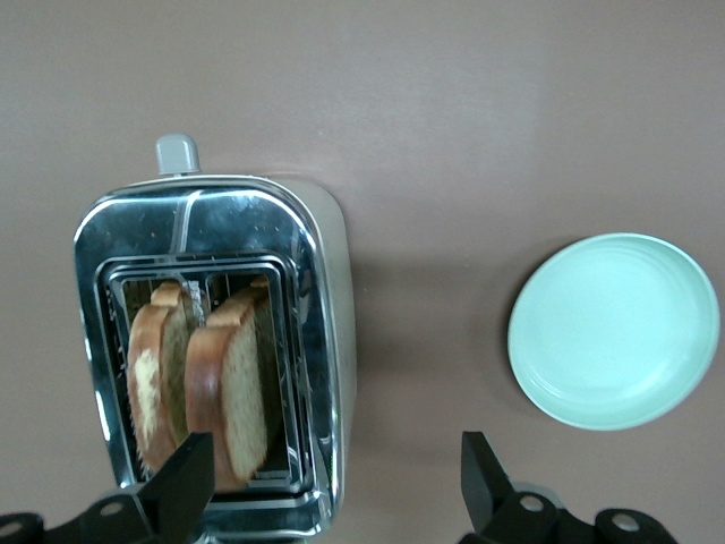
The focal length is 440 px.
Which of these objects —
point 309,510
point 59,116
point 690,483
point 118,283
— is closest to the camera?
point 118,283

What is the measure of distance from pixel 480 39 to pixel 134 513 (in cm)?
42.3

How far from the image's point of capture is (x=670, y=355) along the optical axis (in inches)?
17.19

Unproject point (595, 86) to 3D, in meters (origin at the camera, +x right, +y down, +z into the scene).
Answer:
(0.208, -0.172, 0.394)

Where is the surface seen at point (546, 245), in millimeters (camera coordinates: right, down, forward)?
(175, -31, 425)

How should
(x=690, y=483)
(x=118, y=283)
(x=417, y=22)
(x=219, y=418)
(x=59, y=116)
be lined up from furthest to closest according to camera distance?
(x=690, y=483) → (x=59, y=116) → (x=417, y=22) → (x=118, y=283) → (x=219, y=418)

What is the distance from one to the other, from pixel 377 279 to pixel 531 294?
0.492 feet

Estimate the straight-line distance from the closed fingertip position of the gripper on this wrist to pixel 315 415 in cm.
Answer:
11.4

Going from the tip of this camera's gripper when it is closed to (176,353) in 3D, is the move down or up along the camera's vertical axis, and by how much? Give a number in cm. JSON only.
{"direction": "up", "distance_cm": 2.0}

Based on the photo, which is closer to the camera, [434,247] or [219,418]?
[219,418]

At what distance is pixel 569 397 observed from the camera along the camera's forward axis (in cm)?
44.9

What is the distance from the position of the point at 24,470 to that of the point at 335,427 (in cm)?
44.8

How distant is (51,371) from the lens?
47.1 centimetres

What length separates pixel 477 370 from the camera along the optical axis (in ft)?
1.49

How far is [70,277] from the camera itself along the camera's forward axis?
44.8 centimetres

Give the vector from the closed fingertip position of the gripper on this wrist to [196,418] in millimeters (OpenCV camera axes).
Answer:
(-77, 11, 60)

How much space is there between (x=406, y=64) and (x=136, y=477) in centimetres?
39.0

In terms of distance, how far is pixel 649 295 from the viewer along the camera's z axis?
42.6 centimetres

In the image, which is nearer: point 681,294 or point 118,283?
point 118,283

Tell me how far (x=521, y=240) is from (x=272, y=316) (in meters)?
0.27

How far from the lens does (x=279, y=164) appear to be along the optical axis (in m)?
0.42

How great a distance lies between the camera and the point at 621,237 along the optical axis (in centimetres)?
40.5

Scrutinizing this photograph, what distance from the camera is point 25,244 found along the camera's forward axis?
44.2 cm

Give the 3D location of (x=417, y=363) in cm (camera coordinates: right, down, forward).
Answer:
(5.3, 8.9, 45.5)

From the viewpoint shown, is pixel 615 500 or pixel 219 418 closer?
pixel 219 418

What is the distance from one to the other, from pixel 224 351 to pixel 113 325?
0.09 m

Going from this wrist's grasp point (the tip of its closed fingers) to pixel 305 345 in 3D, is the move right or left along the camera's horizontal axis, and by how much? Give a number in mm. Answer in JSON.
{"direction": "left", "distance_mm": 26}
